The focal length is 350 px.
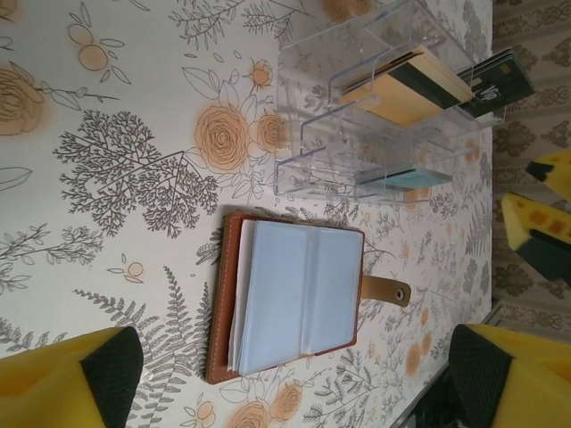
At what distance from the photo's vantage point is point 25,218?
0.14m

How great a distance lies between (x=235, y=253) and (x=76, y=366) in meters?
0.14

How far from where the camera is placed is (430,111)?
24.8cm

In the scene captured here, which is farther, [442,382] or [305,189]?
[442,382]

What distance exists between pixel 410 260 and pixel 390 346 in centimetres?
9.9

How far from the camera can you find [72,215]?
0.15 meters

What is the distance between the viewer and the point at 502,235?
700 mm

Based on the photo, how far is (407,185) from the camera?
31.6cm

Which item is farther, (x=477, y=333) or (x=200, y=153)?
(x=200, y=153)

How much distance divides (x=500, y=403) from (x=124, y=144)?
175mm

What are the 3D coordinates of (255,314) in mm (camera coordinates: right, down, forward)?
(-21, 63, 219)

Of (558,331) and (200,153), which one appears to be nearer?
(200,153)

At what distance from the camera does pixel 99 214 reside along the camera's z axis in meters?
0.16

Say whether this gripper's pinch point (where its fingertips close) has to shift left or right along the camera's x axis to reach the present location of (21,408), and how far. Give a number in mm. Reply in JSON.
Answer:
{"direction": "left", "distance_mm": 45}

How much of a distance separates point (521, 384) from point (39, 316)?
0.17 metres

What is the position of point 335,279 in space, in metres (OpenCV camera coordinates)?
(0.039, 0.053, 0.283)

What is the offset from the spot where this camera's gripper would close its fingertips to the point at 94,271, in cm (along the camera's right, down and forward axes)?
(-9.3, -0.8, 6.8)

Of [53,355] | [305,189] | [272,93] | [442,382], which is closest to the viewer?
[53,355]

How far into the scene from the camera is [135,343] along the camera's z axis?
91 millimetres

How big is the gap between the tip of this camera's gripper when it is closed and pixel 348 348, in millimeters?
247

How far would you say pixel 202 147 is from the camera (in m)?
0.20

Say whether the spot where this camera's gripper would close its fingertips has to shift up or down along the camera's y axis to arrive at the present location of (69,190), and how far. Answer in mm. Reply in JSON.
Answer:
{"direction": "up", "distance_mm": 45}

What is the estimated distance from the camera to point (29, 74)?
142mm

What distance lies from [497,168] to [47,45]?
74.3 centimetres

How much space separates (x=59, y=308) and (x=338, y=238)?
0.19 meters

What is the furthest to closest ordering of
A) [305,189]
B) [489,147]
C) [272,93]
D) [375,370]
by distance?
1. [489,147]
2. [375,370]
3. [305,189]
4. [272,93]

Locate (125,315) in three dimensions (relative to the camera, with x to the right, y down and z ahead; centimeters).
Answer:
(-8.2, 5.0, 17.3)
